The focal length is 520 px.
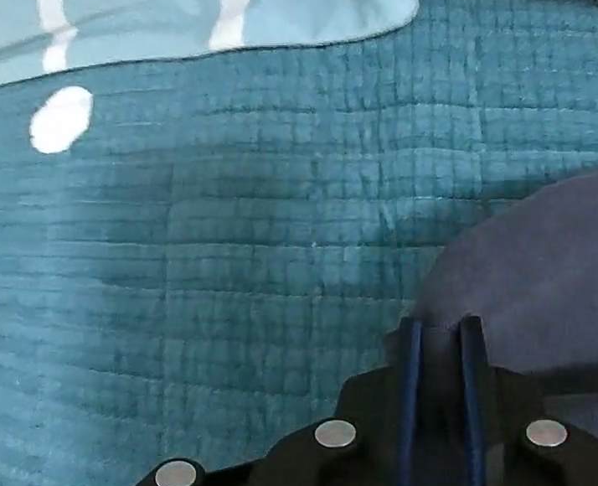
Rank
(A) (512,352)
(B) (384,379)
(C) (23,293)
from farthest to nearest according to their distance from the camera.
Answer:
(C) (23,293) → (A) (512,352) → (B) (384,379)

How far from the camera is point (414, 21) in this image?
0.197 metres

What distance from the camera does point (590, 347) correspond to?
126mm

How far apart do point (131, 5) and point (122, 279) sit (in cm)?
12.9

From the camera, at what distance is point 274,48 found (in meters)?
0.214

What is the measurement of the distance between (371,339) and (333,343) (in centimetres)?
1.4

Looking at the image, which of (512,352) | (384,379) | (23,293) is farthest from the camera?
(23,293)

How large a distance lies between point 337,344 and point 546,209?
0.087 m

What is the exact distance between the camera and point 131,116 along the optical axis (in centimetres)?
22.7

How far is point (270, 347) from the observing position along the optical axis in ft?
0.617

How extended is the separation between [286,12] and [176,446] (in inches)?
7.24

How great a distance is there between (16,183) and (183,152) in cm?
10.5

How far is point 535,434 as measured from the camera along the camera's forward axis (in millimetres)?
69

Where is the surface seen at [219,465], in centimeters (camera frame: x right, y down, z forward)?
(-3.5, 8.4, 18.3)

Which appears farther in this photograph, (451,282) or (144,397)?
(144,397)

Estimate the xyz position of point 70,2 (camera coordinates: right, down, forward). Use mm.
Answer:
(-128, -118, 229)

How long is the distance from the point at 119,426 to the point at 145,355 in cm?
3.3

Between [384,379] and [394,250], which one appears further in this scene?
[394,250]

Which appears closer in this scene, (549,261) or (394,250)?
(549,261)

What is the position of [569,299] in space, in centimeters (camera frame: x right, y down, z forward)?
(7.3, 1.7, 12.6)

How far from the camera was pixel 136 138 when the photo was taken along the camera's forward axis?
0.735 feet

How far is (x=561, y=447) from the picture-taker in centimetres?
6.5

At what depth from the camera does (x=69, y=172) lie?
9.09 inches
